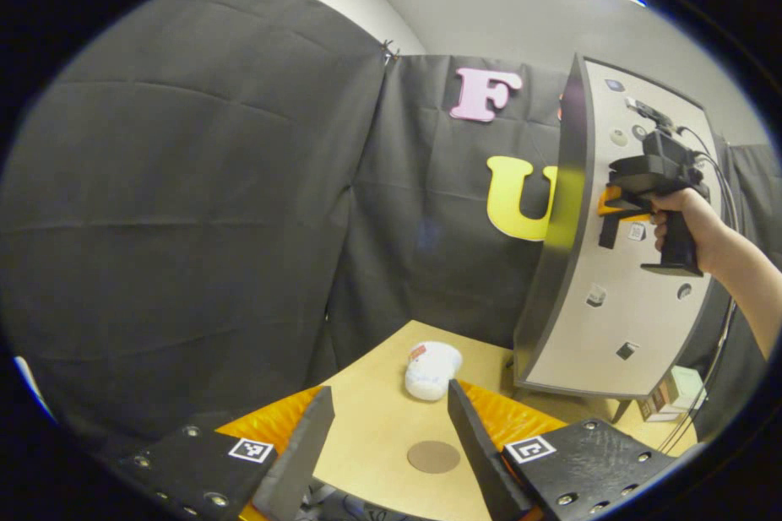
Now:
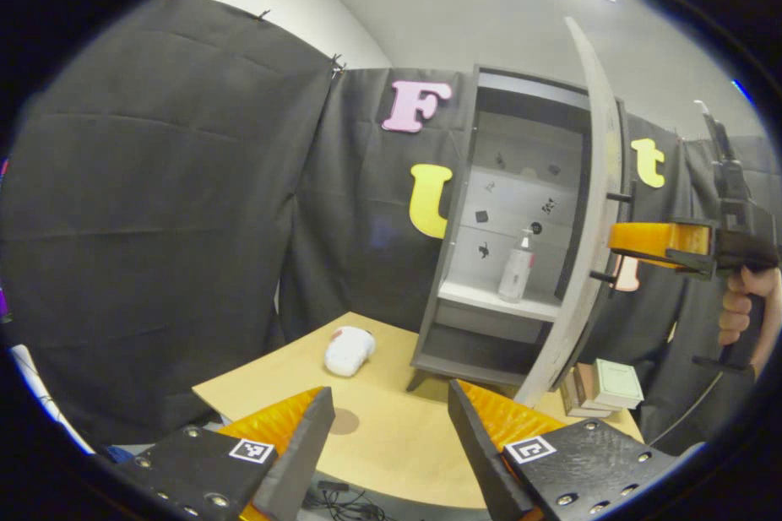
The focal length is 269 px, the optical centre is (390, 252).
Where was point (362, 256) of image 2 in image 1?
[431, 257]
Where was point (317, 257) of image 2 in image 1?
[378, 258]
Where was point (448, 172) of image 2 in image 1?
[528, 166]
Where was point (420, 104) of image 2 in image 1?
[491, 92]
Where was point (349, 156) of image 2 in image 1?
[413, 146]
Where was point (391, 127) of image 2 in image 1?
[461, 115]
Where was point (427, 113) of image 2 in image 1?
[499, 102]
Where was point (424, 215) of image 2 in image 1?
[504, 213]
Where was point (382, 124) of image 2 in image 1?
[451, 112]
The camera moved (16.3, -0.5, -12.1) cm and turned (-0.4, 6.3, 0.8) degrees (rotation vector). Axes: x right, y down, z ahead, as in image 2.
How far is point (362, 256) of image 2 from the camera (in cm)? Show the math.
Match in image 1: (431, 257)
Lens distortion: small
With the camera's turn undone = (431, 257) rotated by (0.4, -6.3, -0.8) degrees = (401, 255)
Parallax in x = 401 - 362 = 39 px
Pixels from centre = 401 - 390 = 11 px
Depth = (focal length * move right - pixels from centre * move ahead) / parallax = (269 * 16.3 - 11 * (-12.1)) / 39 = (4384.7 - (-133.1)) / 39 = 4517.8 / 39 = 115.8 cm
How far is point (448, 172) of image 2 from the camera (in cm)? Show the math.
Match in image 1: (528, 166)
Lens distortion: too large to triangulate
Depth: about 100.2 cm
